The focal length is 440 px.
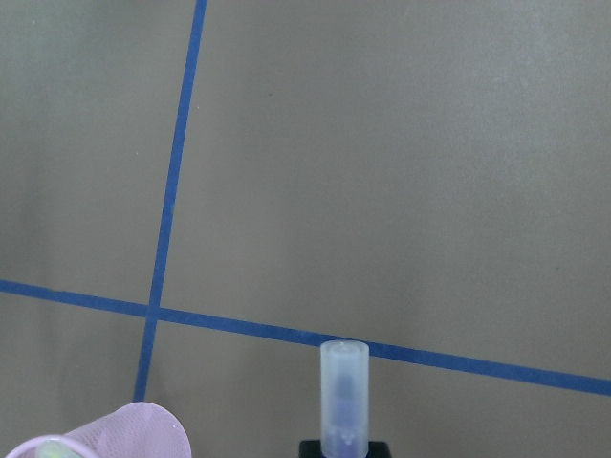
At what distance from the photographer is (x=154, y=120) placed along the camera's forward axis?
1.239ft

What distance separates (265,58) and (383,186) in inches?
5.74

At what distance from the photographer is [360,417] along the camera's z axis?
0.138m

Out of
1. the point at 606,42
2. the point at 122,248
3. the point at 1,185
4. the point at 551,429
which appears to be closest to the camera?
the point at 551,429

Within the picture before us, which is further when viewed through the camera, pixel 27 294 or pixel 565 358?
pixel 27 294

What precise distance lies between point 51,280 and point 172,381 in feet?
0.464

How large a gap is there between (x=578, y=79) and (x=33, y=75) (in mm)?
460

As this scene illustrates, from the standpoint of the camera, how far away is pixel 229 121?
0.363 metres

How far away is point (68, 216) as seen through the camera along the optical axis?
1.260ft

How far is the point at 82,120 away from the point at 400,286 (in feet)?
1.015

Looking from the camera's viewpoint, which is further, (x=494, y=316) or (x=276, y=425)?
(x=276, y=425)

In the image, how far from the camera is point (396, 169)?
1.085ft

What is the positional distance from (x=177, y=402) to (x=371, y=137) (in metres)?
0.254

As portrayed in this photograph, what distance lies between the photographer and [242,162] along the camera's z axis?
1.171 ft

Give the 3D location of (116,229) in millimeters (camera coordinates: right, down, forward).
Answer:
(-160, 1, 373)

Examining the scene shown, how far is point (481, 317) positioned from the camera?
307 mm

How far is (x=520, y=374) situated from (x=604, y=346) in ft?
0.185

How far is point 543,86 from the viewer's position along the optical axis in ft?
1.037

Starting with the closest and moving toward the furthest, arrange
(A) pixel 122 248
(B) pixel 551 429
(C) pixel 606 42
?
(B) pixel 551 429, (C) pixel 606 42, (A) pixel 122 248

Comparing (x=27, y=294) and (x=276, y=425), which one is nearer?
(x=276, y=425)

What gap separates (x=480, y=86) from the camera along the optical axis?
0.325 m

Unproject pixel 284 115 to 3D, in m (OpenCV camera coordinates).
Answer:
(-0.017, -0.091, 0.354)

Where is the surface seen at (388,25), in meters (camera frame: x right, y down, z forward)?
(0.065, -0.160, 0.345)
